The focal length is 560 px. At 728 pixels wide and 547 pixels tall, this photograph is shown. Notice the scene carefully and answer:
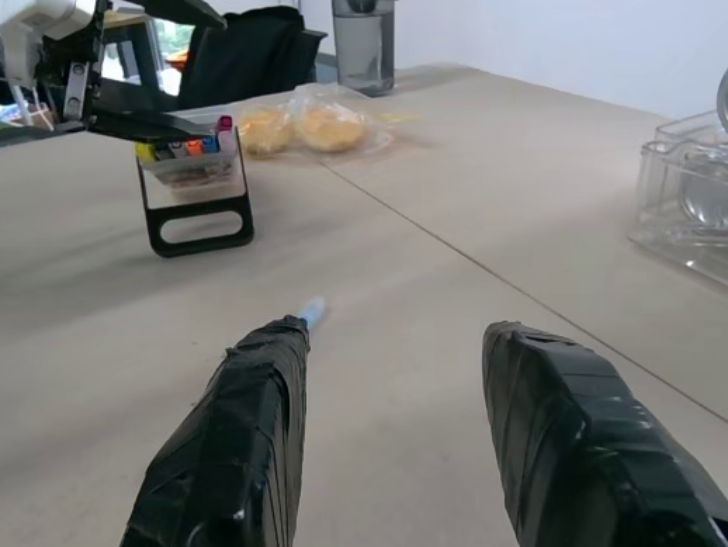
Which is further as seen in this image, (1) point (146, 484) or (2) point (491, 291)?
(2) point (491, 291)

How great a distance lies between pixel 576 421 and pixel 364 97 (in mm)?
721

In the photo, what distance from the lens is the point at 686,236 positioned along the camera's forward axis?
36.4 cm

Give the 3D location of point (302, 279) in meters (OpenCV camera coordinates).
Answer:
(-0.040, 0.004, 0.364)

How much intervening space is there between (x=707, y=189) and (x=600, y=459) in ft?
1.10

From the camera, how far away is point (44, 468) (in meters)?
0.24

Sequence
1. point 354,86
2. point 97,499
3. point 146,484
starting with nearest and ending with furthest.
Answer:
point 146,484 → point 97,499 → point 354,86

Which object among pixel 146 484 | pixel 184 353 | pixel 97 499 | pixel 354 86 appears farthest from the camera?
pixel 354 86

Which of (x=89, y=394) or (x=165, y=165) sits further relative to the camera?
(x=165, y=165)

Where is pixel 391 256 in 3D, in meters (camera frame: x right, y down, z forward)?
(0.019, -0.011, 0.383)

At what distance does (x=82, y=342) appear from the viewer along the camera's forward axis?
31.4 cm

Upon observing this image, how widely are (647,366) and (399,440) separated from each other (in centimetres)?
13.6

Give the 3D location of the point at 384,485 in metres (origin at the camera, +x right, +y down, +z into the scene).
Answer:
(0.009, 0.088, 0.227)

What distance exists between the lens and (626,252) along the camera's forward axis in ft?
1.24

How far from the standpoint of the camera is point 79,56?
281 mm

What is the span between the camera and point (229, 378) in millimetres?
72

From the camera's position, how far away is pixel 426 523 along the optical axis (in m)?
0.21

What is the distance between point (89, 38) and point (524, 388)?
291 mm

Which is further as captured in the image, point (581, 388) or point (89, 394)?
point (89, 394)

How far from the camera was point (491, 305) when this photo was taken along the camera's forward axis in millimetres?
332

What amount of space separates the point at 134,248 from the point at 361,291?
0.18 meters

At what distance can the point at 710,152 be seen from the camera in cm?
32.7

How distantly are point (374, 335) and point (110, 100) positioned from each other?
21.4 cm
